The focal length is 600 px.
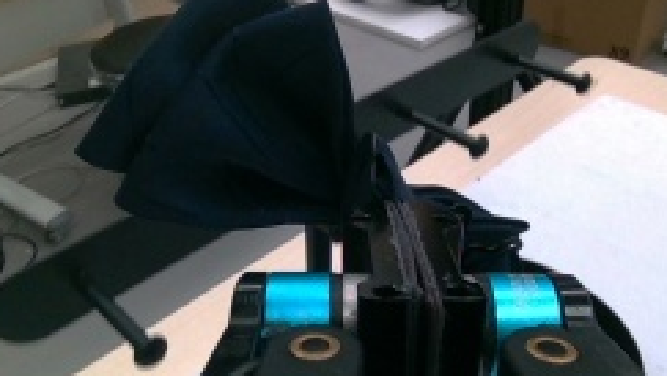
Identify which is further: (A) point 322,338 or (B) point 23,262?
(B) point 23,262

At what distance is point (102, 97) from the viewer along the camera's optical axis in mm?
2042

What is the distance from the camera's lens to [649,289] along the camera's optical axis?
1.268 feet

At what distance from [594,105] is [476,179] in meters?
0.170

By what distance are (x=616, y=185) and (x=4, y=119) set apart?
2036 millimetres

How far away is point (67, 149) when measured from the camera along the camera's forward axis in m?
1.816

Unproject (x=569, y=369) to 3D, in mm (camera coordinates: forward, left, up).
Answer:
(66, -27, -21)

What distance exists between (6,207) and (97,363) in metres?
1.390

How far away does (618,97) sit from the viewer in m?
0.611

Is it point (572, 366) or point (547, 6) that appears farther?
point (547, 6)

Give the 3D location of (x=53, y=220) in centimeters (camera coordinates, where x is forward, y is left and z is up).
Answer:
(145.3, 68.3, -8.2)

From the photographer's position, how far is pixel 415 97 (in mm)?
242

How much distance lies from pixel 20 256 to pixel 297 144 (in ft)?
4.962

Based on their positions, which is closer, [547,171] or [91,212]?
[547,171]

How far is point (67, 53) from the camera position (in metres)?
2.189

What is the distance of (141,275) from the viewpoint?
181mm

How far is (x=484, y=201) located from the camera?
46.9 cm
